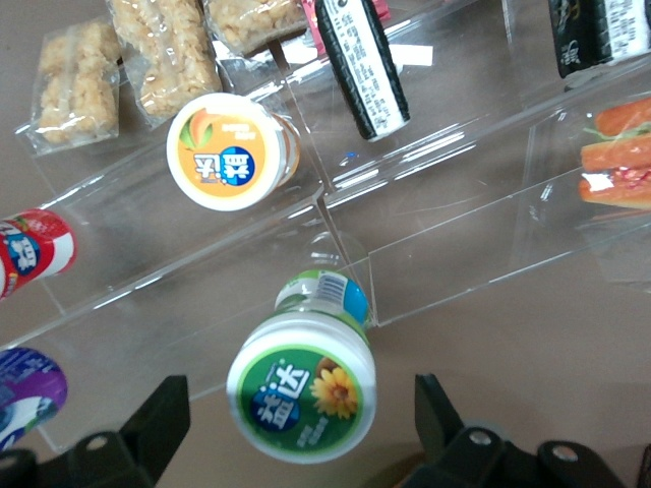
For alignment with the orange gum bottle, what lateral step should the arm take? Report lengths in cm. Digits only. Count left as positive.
3.7
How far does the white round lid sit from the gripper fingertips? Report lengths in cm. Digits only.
1.6
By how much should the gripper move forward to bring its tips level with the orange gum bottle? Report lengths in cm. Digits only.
3.9
